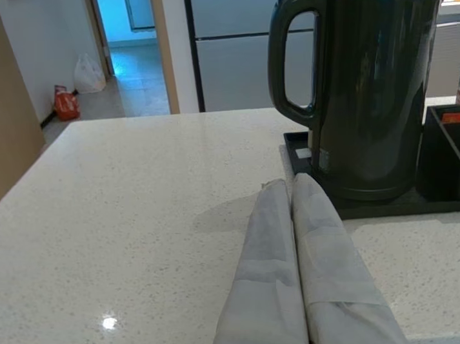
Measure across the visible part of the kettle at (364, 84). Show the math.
Actual span ≈ 18.5 cm
Opposite edges: (268, 69), (424, 94)
Span in pixels = √((424 - 268)² + (94 - 69)²) = 158 px
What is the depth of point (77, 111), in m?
3.895
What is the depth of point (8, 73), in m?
2.748
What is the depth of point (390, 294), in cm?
41.7
